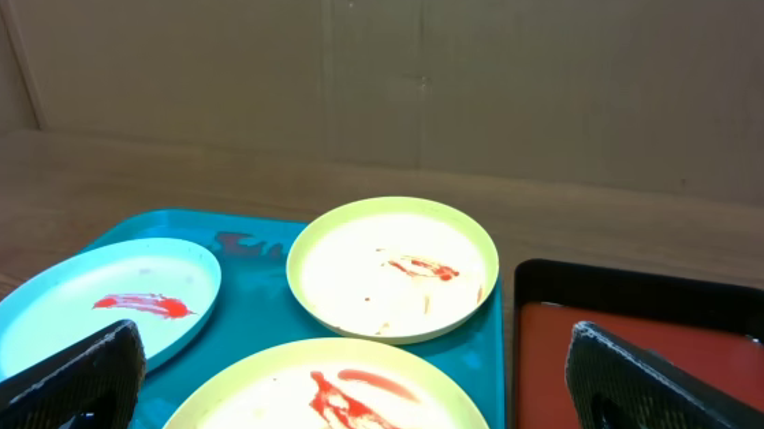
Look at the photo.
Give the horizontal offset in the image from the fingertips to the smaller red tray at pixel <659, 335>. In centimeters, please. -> 23.0 right
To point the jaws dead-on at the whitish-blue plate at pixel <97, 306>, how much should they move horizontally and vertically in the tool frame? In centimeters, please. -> 22.8 left; 19.2 down
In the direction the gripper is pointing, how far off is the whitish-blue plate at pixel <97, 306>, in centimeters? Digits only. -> 23.6
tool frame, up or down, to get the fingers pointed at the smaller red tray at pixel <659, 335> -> down
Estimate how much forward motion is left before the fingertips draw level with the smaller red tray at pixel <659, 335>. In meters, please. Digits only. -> 0.184
